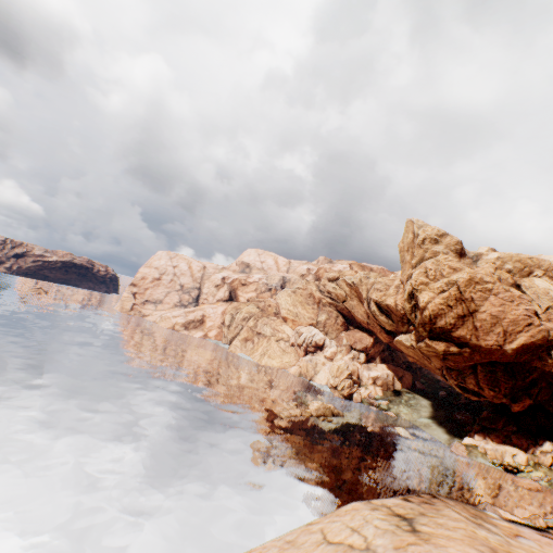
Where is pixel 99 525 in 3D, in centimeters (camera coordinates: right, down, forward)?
(-1309, 1850, 2508)

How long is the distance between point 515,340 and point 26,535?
64.1 meters

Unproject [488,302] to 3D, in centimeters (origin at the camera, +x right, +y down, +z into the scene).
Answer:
(3523, 459, 5740)

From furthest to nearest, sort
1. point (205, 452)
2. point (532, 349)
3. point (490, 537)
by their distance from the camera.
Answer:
point (532, 349) > point (205, 452) > point (490, 537)

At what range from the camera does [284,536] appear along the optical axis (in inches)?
297

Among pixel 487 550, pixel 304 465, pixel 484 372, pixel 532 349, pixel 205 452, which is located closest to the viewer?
pixel 487 550

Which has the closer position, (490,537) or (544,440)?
(490,537)

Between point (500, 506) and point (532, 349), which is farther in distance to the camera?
point (532, 349)

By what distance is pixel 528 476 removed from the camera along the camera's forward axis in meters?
60.3

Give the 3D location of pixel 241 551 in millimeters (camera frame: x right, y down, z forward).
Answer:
(-2681, 21291, 25979)

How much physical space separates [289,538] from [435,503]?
153 inches

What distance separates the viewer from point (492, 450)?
210 feet

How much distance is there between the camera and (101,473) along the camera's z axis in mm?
31247

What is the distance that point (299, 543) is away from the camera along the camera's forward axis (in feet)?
23.0

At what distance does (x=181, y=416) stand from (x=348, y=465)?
78.8ft

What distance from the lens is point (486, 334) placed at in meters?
56.7

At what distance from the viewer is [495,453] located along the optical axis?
63502 millimetres

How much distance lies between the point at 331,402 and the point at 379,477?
3257cm

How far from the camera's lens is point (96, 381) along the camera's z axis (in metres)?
53.2

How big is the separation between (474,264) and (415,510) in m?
73.4

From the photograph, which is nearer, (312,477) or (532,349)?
(312,477)

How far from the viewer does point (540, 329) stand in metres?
54.9

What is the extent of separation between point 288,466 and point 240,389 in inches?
1138
